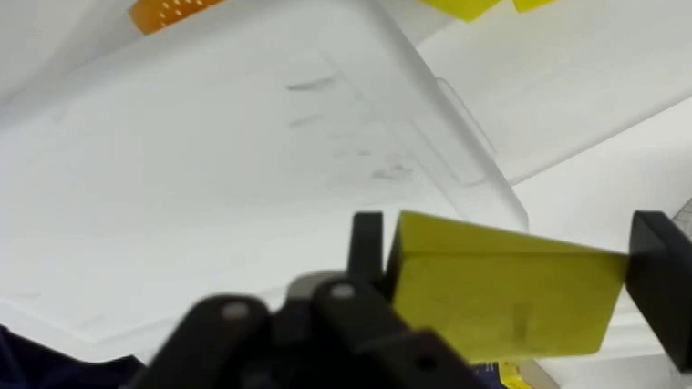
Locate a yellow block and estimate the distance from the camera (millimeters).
column 504, row 304, 161 mm
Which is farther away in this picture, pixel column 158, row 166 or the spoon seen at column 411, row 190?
not found
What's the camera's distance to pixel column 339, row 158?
300 mm
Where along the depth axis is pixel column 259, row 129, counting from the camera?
286 mm
